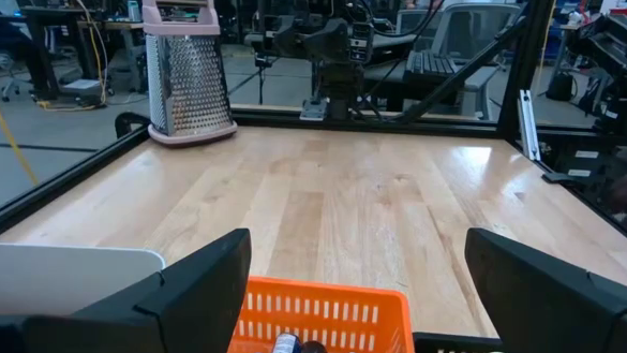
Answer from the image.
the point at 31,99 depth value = 3.94 meters
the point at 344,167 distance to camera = 0.57 meters
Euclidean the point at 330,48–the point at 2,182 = 2.65 meters
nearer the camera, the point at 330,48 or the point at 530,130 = the point at 330,48
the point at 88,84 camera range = 3.86 meters
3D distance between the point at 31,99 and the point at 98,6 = 1.27 meters
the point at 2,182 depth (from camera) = 2.24 meters
